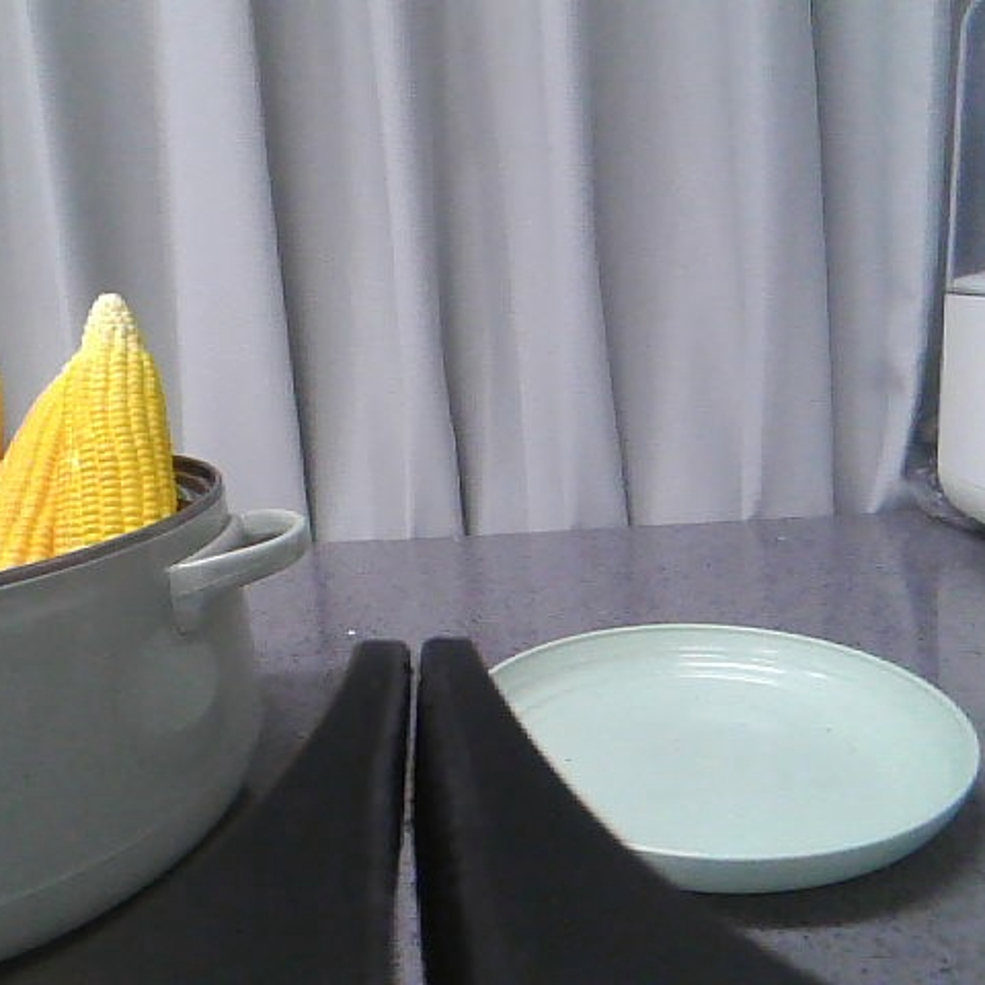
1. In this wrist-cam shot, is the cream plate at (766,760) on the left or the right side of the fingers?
right
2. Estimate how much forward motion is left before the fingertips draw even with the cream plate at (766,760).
around 23.7 cm
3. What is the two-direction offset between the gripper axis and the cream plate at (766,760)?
right: 14.3 cm / down: 18.9 cm
